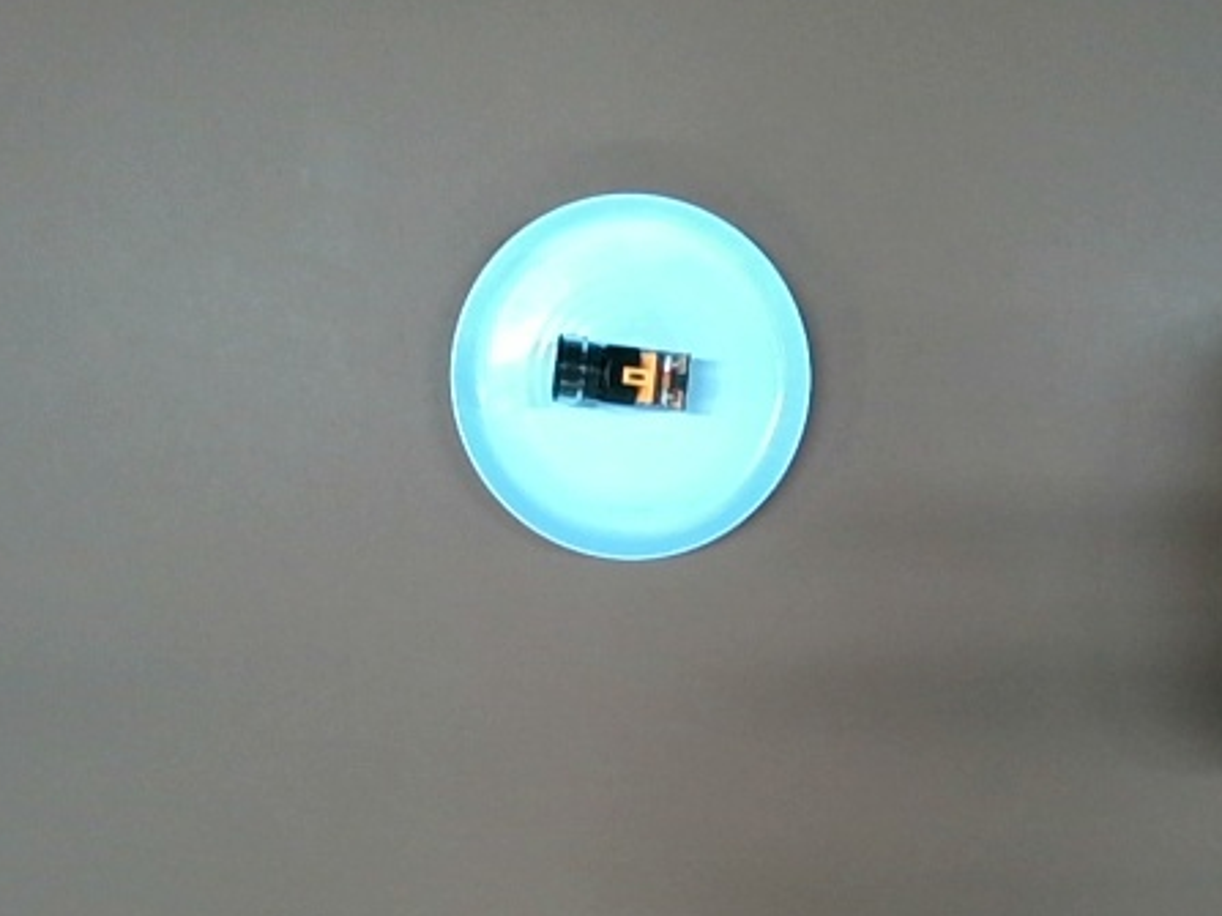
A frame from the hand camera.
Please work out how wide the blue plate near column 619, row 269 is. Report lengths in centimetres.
about 18.5 centimetres
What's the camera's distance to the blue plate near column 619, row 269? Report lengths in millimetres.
about 548 millimetres
